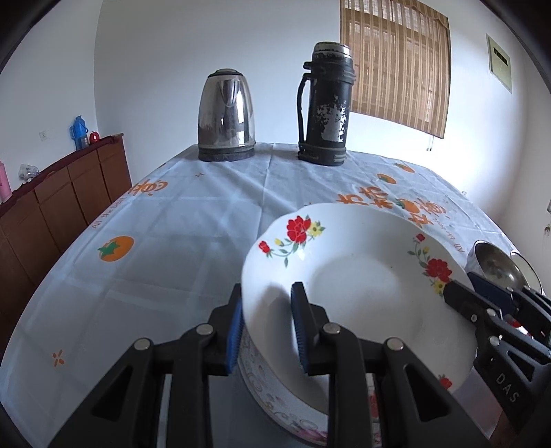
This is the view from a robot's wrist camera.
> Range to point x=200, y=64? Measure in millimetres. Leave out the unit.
1295
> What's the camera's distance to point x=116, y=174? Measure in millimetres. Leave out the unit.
1752
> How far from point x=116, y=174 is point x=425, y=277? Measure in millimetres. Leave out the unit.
2485
